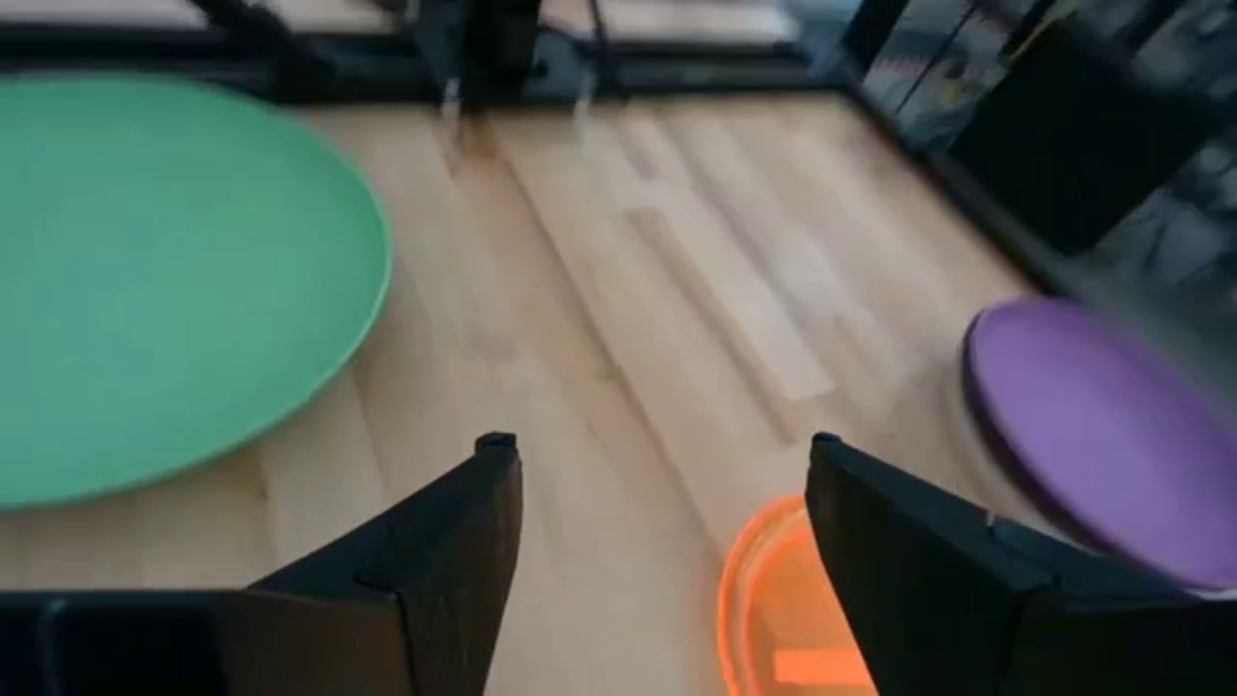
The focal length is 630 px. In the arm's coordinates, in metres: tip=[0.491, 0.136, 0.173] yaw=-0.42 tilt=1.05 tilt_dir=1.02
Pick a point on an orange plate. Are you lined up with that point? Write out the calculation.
Orange plate: pixel (774, 600)
Going straight down, the gripper lands at: (534, 686)
Error right in the image ~ 0.112 m
Error up in the image ~ 0.041 m
Image right, in the arm's axes = (cos(yaw), sin(yaw)) = (cos(-0.42), sin(-0.42)) = (0.913, -0.408)
Image up, in the arm's axes = (-sin(yaw), cos(yaw)) = (0.408, 0.913)
Move = error right * image right + error up * image up = 0.112 * (0.913, -0.408) + 0.041 * (0.408, 0.913) = (0.119, -0.008) m
Goal = tip + move = (0.491, 0.136) + (0.119, -0.008) = (0.610, 0.128) m
Distance to move = sqrt(0.119**2 + (-0.008)**2) = 0.119 m
Lined up (within 0.02 m)? 0.119 >= 0.02, so no
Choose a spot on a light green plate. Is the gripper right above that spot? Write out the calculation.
Light green plate: pixel (155, 271)
Going straight down, the gripper lands at: (534, 686)
Error right in the image ~ -0.210 m
Error up in the image ~ 0.177 m
Image right, in the arm's axes = (cos(yaw), sin(yaw)) = (cos(-0.42), sin(-0.42)) = (0.913, -0.408)
Image up, in the arm's axes = (-sin(yaw), cos(yaw)) = (0.408, 0.913)
Move = error right * image right + error up * image up = -0.210 * (0.913, -0.408) + 0.177 * (0.408, 0.913) = (-0.120, 0.247) m
Goal = tip + move = (0.491, 0.136) + (-0.120, 0.247) = (0.371, 0.383) m
Distance to move = sqrt((-0.120)**2 + 0.247**2) = 0.275 m
Lined up (within 0.02 m)? 0.275 >= 0.02, so no
